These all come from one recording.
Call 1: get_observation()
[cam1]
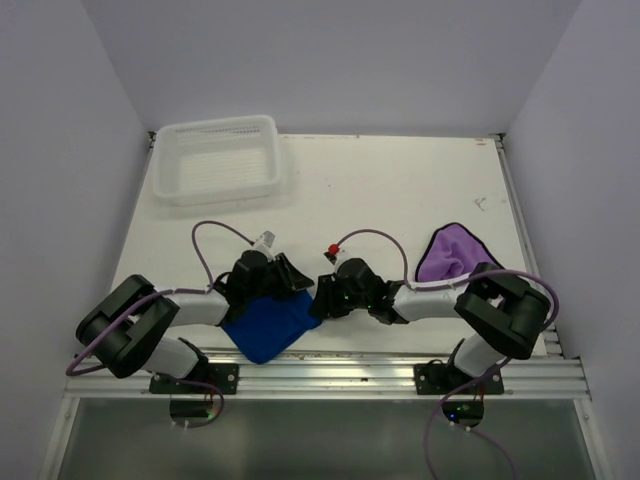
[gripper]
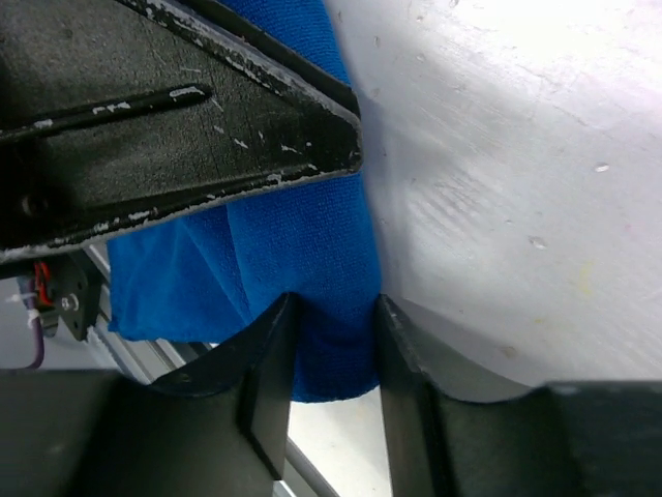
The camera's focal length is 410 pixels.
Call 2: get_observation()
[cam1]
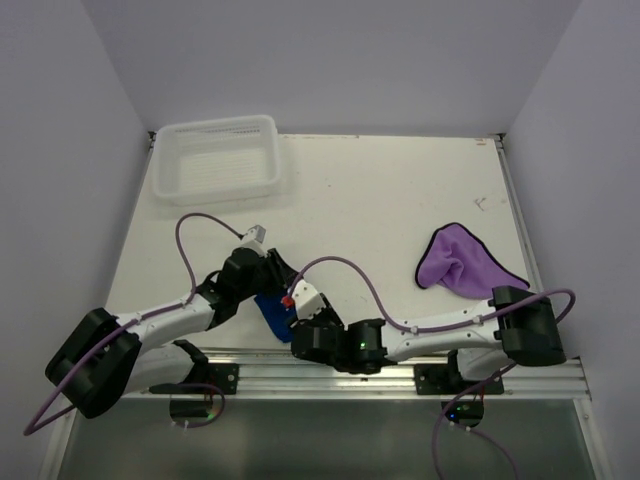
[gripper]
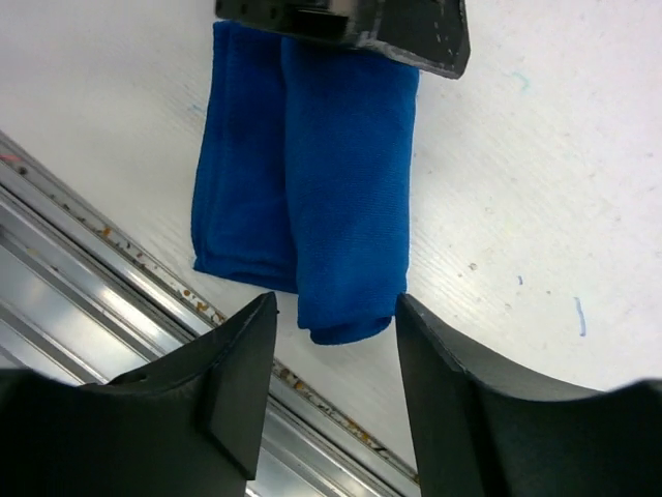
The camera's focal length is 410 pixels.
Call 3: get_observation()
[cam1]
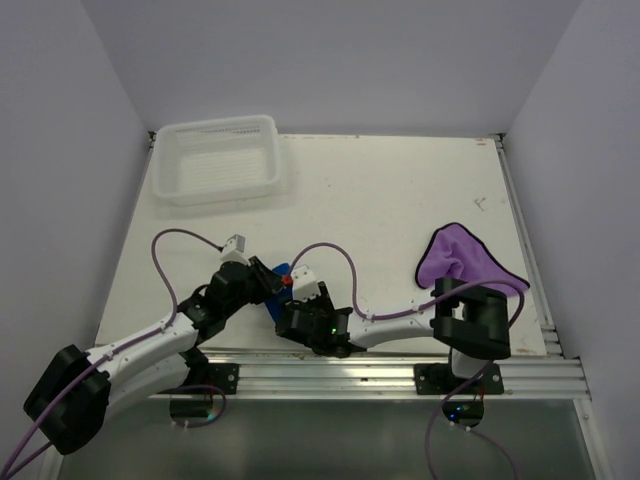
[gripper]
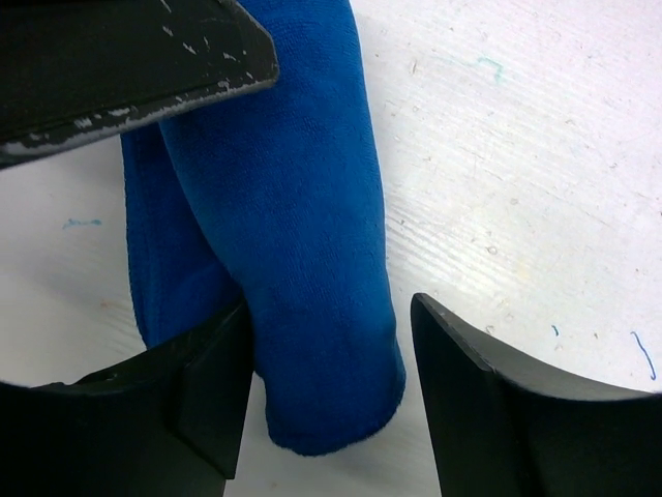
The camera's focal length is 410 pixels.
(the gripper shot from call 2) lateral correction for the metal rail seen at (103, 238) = left
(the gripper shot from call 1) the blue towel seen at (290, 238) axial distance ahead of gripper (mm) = 7
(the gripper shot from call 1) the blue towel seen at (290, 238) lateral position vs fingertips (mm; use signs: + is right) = -15
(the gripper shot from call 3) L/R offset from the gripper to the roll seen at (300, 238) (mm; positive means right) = -10
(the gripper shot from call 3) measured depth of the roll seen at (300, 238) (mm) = 123
